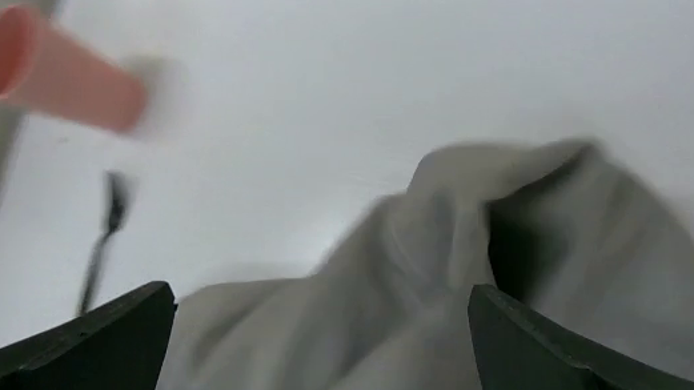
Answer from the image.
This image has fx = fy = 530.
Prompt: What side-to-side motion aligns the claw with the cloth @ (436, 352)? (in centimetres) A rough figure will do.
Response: 6 cm to the right.

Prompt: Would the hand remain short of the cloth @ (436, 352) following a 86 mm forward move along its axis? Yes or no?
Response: No.

